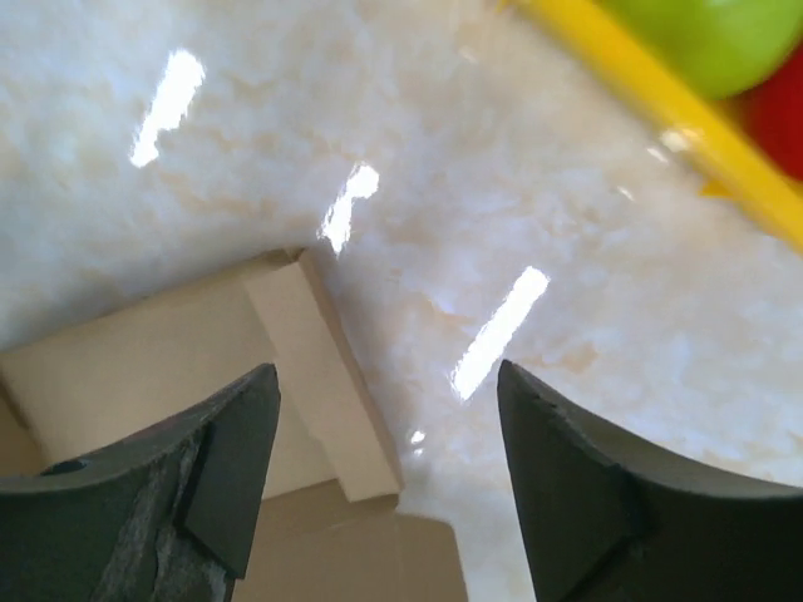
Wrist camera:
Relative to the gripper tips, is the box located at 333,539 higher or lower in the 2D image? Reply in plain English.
In the 2D image, the box located at 333,539 appears lower than the gripper tips.

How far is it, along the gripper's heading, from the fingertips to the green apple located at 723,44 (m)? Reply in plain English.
Along the gripper's pointing direction, the green apple located at 723,44 lies ahead of the fingertips by 0.096 m.

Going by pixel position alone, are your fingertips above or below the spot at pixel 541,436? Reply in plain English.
The fingertips appear above the spot at pixel 541,436 in the shot.

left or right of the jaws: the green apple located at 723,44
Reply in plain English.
The side of the gripper that the green apple located at 723,44 is on is the right.

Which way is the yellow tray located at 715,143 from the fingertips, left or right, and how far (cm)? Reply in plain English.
For the fingers to line up with the yellow tray located at 715,143, the hand should shift 11.6 cm right.

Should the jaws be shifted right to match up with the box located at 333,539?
no

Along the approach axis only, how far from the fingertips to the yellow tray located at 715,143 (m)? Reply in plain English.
The fingertips would come level with the yellow tray located at 715,143 after a forward move of 0.075 m.

